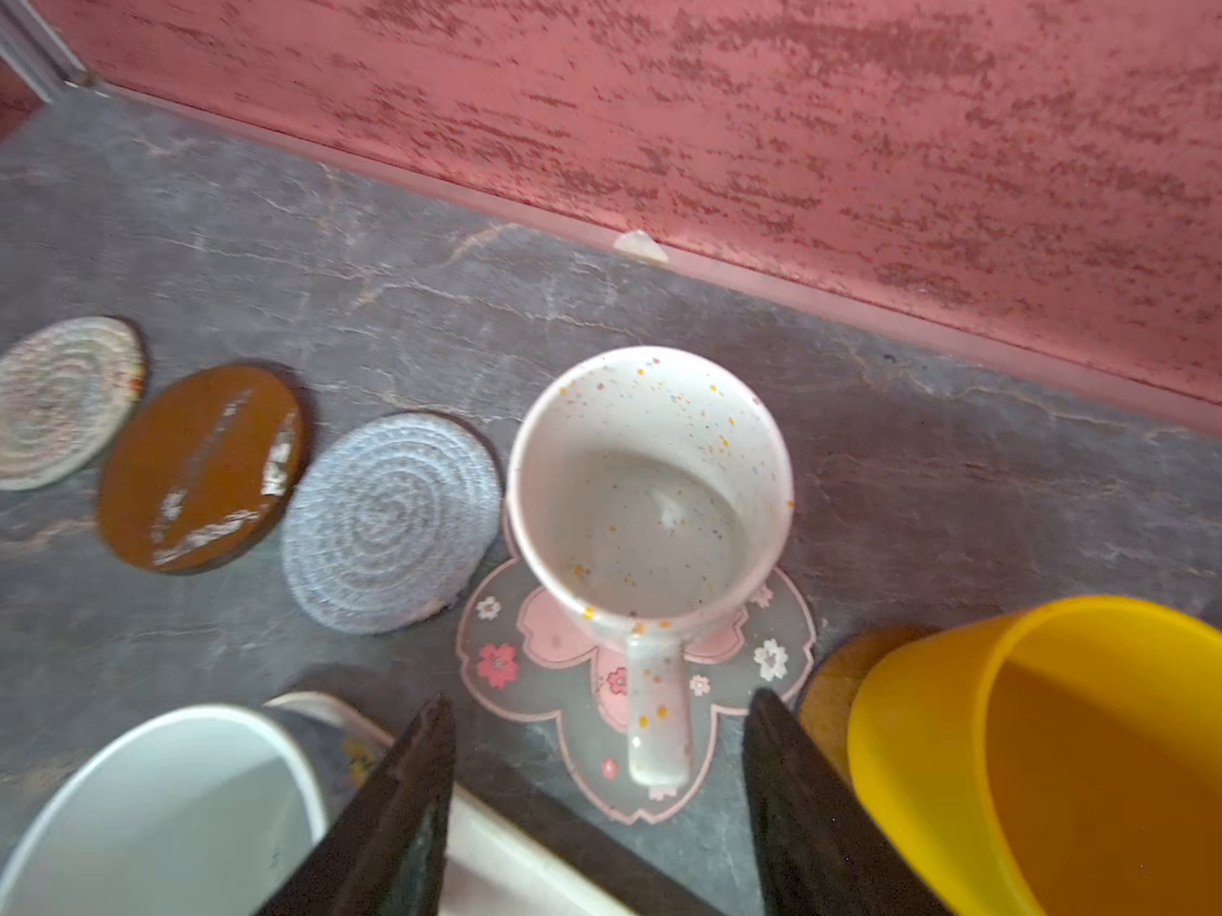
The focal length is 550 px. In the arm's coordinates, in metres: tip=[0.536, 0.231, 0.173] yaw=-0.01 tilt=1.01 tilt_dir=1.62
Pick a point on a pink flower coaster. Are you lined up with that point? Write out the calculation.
Pink flower coaster: at (554, 659)
Going straight down, the gripper lands at: (625, 756)
Gap right in the image ≈ -0.030 m
Gap up in the image ≈ 0.035 m
Image right, in the arm's axes = (cos(yaw), sin(yaw)) = (cos(-0.01), sin(-0.01)) = (1.000, -0.010)
Image up, in the arm's axes = (-sin(yaw), cos(yaw)) = (0.010, 1.000)
Move = gap right × image right + gap up × image up = -0.030 × (1.000, -0.010) + 0.035 × (0.010, 1.000) = (-0.030, 0.035) m
Goal = tip + move = (0.536, 0.231) + (-0.030, 0.035) = (0.506, 0.266) m
Length of the move = √((-0.030)² + 0.035²) = 0.046 m
Lined up (within 0.02 m)? 0.046 ≥ 0.02, so no
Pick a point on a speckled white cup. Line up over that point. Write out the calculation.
Speckled white cup: at (651, 489)
Going straight down, the gripper lands at: (625, 756)
Gap right in the image ≈ 0.015 m
Gap up in the image ≈ 0.107 m
Image right, in the arm's axes = (cos(yaw), sin(yaw)) = (cos(-0.01), sin(-0.01)) = (1.000, -0.010)
Image up, in the arm's axes = (-sin(yaw), cos(yaw)) = (0.010, 1.000)
Move = gap right × image right + gap up × image up = 0.015 × (1.000, -0.010) + 0.107 × (0.010, 1.000) = (0.016, 0.107) m
Goal = tip + move = (0.536, 0.231) + (0.016, 0.107) = (0.552, 0.338) m
Length of the move = √(0.016² + 0.107²) = 0.108 m
Lined up to begin with (within 0.02 m)? 0.108 ≥ 0.02, so no
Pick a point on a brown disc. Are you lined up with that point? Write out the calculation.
Brown disc: at (825, 693)
Going straight down, the gripper lands at: (625, 756)
Gap right in the image ≈ 0.080 m
Gap up in the image ≈ 0.022 m
Image right, in the arm's axes = (cos(yaw), sin(yaw)) = (cos(-0.01), sin(-0.01)) = (1.000, -0.010)
Image up, in the arm's axes = (-sin(yaw), cos(yaw)) = (0.010, 1.000)
Move = gap right × image right + gap up × image up = 0.080 × (1.000, -0.010) + 0.022 × (0.010, 1.000) = (0.080, 0.021) m
Goal = tip + move = (0.536, 0.231) + (0.080, 0.021) = (0.616, 0.252) m
Length of the move = √(0.080² + 0.021²) = 0.083 m
Lined up (within 0.02 m)? 0.083 ≥ 0.02, so no
